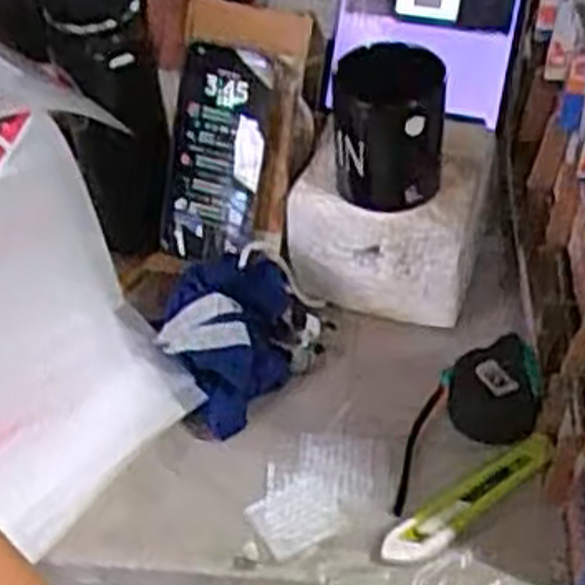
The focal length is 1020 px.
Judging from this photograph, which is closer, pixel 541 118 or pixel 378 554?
pixel 378 554

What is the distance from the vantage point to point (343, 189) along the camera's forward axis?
808 millimetres

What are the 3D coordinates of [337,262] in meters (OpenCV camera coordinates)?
(0.038, -0.025, 0.870)

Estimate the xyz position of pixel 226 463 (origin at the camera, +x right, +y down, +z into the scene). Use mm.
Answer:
(-50, 130, 770)

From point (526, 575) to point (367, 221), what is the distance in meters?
0.301

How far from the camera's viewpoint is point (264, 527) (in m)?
0.732

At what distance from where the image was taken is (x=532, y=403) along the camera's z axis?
76.6cm

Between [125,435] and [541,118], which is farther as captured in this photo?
[541,118]

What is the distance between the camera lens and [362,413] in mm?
835

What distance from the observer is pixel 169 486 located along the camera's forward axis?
75.9 centimetres

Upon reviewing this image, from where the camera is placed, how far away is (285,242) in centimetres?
86.4

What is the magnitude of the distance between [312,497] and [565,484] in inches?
7.20

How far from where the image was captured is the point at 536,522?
72.0 centimetres

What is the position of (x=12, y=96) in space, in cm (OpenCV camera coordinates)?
(-19.1, -13.3, 71.2)

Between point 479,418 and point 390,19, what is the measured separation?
0.360 metres

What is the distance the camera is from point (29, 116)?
2.306ft

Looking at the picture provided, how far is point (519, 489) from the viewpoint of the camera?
0.742 metres

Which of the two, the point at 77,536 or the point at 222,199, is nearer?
the point at 77,536

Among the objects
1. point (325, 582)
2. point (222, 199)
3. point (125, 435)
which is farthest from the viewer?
point (222, 199)

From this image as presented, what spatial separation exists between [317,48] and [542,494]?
0.558 m

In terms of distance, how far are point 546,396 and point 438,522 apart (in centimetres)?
12.5

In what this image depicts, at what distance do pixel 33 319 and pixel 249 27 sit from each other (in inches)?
11.33

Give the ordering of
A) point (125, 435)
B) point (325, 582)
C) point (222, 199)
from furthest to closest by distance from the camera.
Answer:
1. point (222, 199)
2. point (125, 435)
3. point (325, 582)
